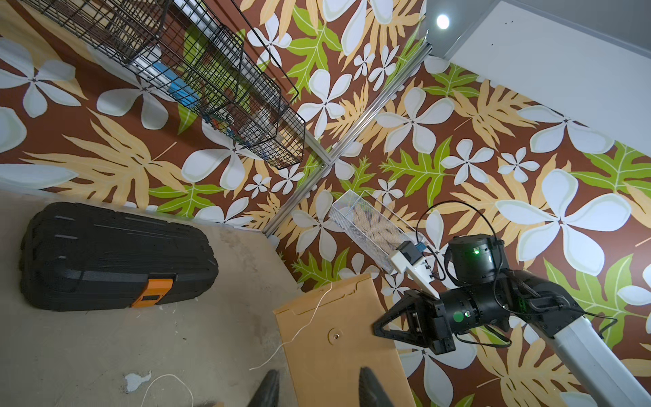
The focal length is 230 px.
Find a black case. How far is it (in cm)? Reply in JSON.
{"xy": [96, 252], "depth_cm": 29.7}
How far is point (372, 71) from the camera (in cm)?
76.0
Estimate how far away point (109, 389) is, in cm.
26.5
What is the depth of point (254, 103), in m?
0.53
